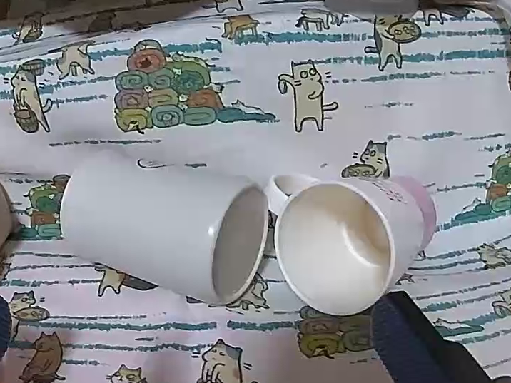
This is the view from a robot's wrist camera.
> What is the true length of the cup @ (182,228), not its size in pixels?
13.2 cm
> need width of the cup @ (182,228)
7.3 cm
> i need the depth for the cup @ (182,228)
23.6 cm
